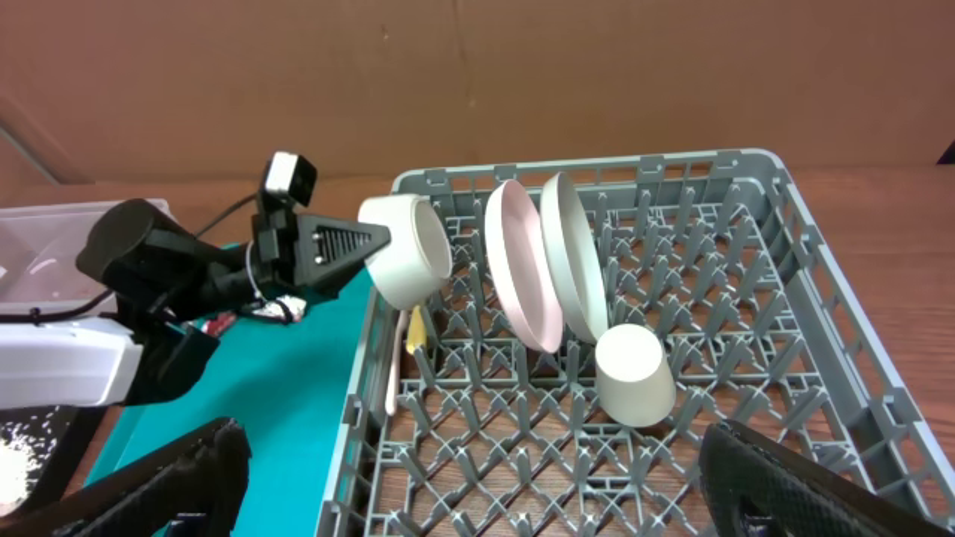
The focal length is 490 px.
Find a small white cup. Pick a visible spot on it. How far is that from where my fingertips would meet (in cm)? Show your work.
Where the fingertips would meet: pixel (472, 444), depth: about 9.5 cm
Small white cup: pixel (409, 267), depth: about 43.9 cm
Ahead = object depth - fingertip depth = 43.9 - 9.5 = 34.4 cm
Right of the fingertips: about -5.7 cm
Down from the fingertips: about -3.4 cm
Straight-line distance = sqrt(ahead^2 + right^2 + down^2) = sqrt(34.4^2 + (-5.7)^2 + (-3.4)^2) = 35.0 cm
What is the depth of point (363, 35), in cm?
64.2
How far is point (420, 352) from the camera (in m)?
0.520
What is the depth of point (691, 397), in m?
0.453
